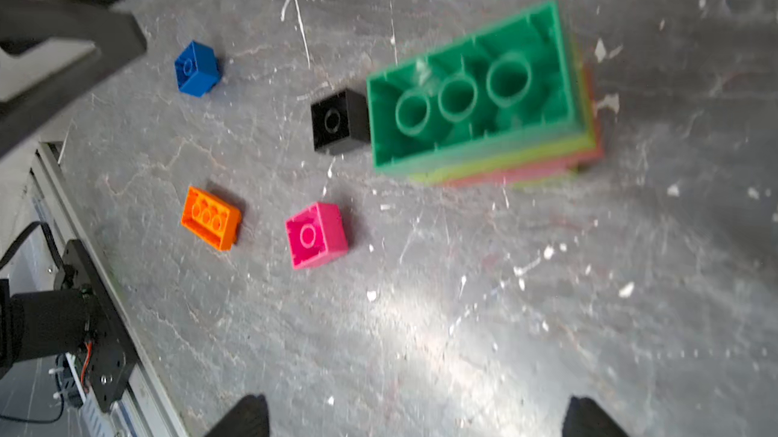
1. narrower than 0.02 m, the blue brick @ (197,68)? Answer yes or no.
no
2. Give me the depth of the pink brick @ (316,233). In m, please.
0.254
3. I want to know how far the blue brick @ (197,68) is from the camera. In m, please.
0.342
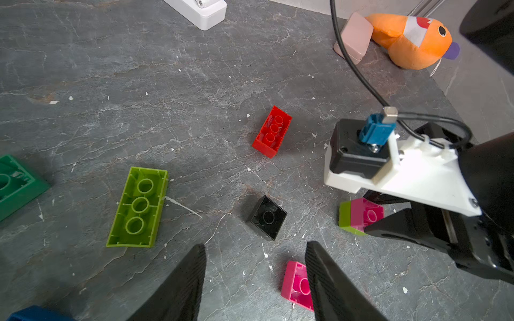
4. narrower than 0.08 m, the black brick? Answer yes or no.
yes
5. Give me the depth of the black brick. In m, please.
0.195
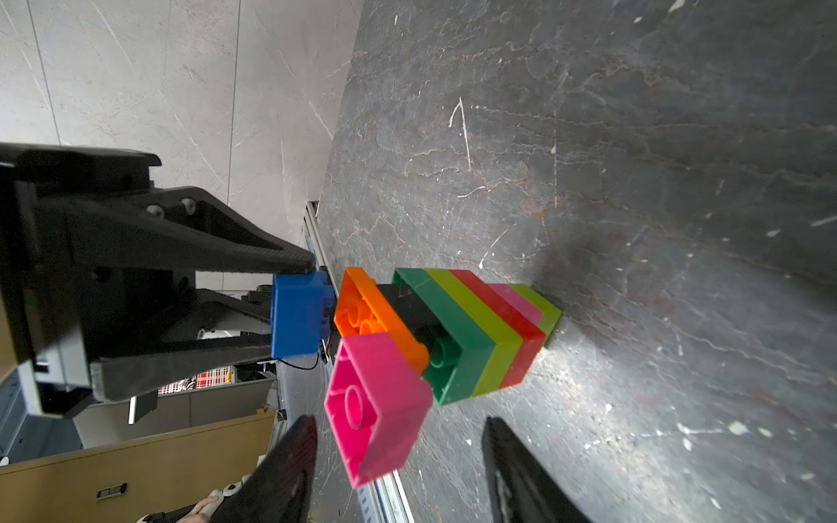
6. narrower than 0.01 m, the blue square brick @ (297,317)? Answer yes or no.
no
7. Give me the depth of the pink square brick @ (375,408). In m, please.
0.082
